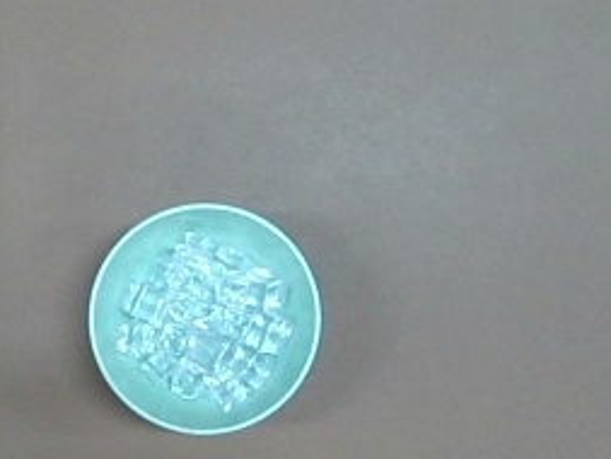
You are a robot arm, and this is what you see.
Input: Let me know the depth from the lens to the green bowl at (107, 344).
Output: 56.9 centimetres
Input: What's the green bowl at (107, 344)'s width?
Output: 13.9 centimetres
